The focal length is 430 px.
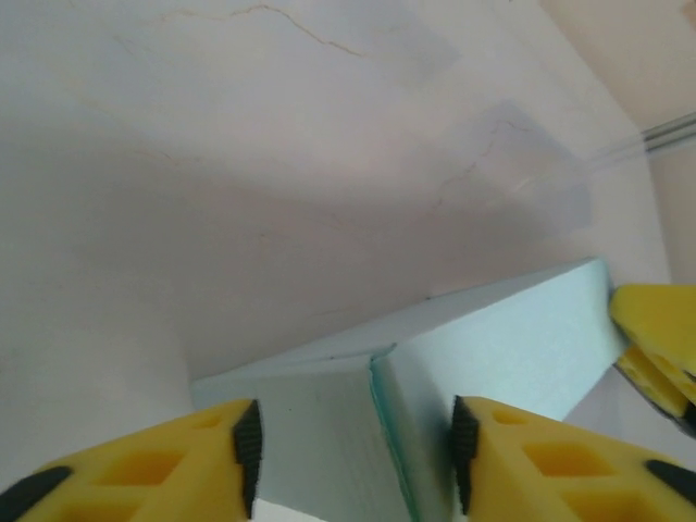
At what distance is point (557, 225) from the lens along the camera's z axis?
0.411m

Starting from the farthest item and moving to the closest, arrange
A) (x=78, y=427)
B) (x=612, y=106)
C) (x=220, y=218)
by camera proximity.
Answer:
(x=612, y=106) → (x=220, y=218) → (x=78, y=427)

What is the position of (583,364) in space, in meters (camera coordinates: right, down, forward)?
(0.085, 0.038, 0.153)

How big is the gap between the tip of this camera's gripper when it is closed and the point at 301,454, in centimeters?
2.9

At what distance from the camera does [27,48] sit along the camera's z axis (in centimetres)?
15.0

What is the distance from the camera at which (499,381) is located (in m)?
0.114

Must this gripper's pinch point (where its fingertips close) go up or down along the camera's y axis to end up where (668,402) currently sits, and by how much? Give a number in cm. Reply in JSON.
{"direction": "down", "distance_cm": 3.0}

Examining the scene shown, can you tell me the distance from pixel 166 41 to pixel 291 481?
18.2 cm

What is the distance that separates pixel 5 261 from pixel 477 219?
10.94 inches

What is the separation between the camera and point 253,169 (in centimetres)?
20.0

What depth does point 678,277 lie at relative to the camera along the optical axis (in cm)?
70.2

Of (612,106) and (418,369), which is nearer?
(418,369)

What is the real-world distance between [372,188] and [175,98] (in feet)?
0.376

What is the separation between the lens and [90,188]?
15.3 cm

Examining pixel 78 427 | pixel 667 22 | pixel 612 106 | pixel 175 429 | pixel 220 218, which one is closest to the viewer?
pixel 175 429

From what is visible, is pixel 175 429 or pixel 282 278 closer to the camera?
pixel 175 429

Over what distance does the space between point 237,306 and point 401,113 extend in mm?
179

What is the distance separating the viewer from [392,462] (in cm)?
8.6

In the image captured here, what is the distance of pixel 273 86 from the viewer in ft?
0.717

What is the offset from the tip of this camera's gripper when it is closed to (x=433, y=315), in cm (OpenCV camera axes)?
(2.6, -1.7, 4.5)

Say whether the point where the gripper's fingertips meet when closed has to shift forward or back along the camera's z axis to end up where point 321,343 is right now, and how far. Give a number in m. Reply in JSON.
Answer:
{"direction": "forward", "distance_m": 0.085}

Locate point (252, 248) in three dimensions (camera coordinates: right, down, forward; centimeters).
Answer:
(-4.3, -0.5, 19.1)

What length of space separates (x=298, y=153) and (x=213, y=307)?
0.092 metres

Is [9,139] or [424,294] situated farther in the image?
[424,294]

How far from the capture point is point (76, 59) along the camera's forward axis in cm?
15.9

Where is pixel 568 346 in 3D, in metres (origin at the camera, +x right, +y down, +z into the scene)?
(0.076, 0.030, 0.148)

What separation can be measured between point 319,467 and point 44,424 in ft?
0.291
